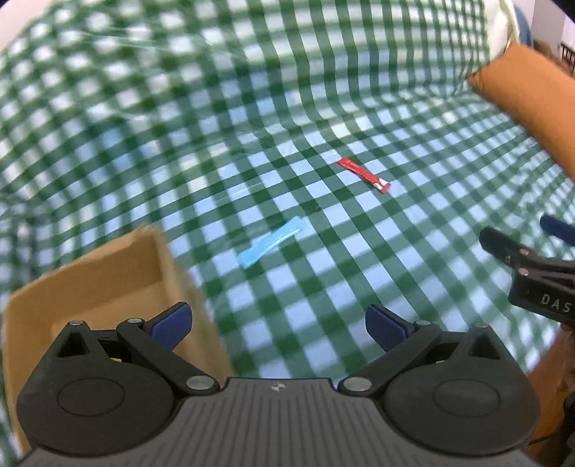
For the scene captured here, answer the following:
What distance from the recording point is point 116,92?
1.173ft

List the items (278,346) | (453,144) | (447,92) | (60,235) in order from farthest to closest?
1. (447,92)
2. (453,144)
3. (60,235)
4. (278,346)

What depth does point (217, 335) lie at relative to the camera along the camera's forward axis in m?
0.332

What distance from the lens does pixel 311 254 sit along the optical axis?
38.4cm

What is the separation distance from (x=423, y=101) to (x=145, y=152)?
0.669 metres

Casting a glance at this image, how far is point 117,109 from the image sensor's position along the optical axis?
14.89 inches

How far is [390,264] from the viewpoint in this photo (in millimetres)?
362

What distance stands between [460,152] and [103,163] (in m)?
0.752

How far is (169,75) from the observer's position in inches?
15.00

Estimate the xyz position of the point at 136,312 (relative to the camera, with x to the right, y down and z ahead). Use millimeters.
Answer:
(-200, 101, 324)

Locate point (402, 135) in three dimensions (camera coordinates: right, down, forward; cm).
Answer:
(26.7, -22.9, 50.7)

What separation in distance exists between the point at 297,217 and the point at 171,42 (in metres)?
0.384

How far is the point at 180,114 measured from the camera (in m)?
0.437

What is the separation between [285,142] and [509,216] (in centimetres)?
47.5

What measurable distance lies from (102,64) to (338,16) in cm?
47.1

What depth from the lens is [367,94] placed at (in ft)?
1.811

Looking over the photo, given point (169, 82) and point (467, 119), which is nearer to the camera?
point (169, 82)

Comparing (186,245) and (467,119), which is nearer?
(186,245)

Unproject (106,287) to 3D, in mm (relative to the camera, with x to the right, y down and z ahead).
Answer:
(-237, 65, 306)

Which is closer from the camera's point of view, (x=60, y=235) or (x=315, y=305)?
(x=315, y=305)

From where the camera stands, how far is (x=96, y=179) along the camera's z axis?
438 millimetres

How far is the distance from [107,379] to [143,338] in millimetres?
28

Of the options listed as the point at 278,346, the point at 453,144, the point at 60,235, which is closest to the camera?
the point at 278,346
